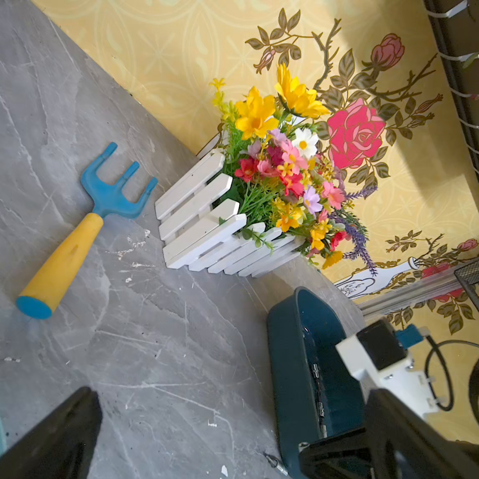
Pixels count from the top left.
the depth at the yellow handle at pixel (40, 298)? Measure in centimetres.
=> 19.9 cm
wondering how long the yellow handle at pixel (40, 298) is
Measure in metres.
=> 0.099 m
